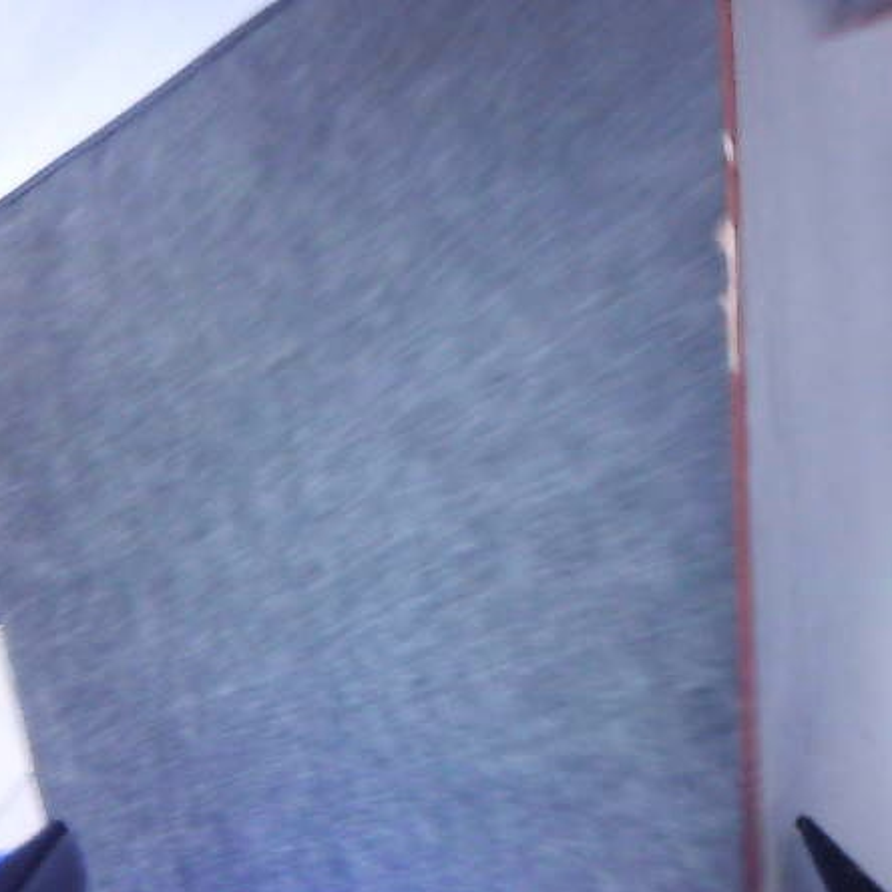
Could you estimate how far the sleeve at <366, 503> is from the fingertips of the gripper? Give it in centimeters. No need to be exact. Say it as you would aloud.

Eleven centimetres.

